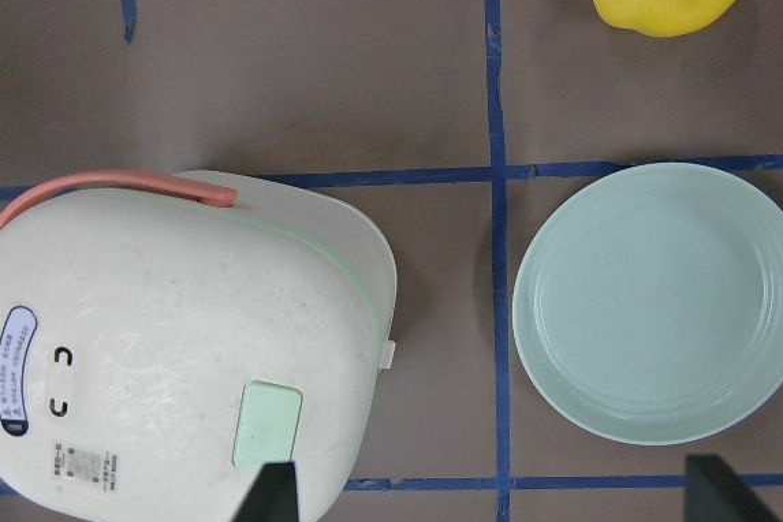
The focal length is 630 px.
[request] Can you tell me the distance from the gripper's fingers to the pale mint button near [271, 406]? Report lengths in inches. Return JSON.
[reply] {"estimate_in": 5.8}
